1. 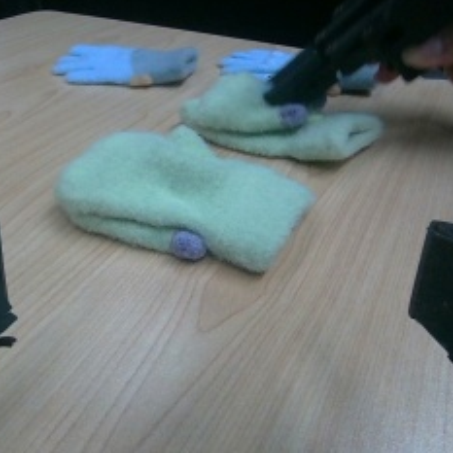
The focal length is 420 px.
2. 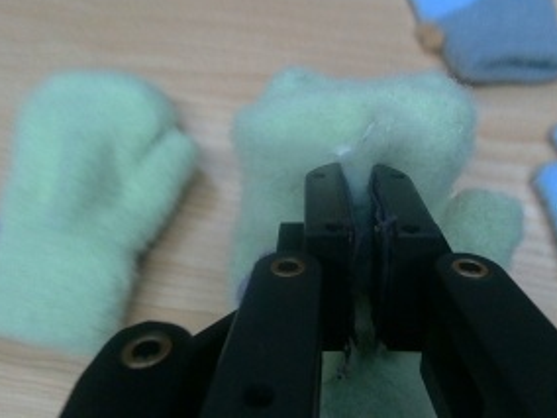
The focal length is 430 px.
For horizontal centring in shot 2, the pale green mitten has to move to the right.
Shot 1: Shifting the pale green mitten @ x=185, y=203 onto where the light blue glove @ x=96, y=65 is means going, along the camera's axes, 7.1 centimeters to the left, 12.9 centimeters up and 18.3 centimeters forward.
